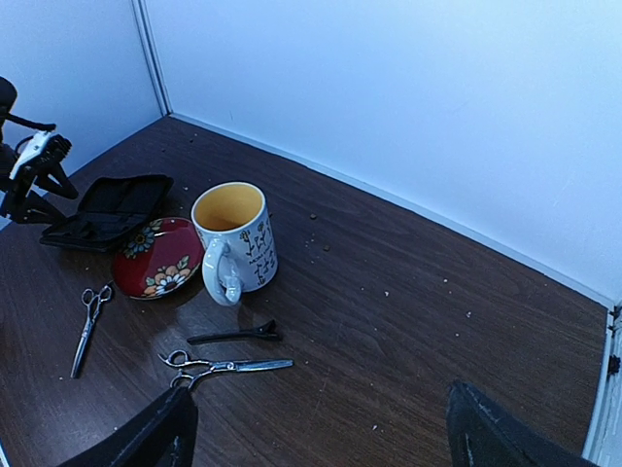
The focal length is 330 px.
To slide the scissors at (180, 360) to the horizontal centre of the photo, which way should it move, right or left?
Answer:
right
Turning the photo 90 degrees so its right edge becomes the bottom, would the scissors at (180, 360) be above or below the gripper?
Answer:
above
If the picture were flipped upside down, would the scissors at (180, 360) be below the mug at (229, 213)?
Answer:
no
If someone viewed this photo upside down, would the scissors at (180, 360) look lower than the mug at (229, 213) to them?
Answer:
no
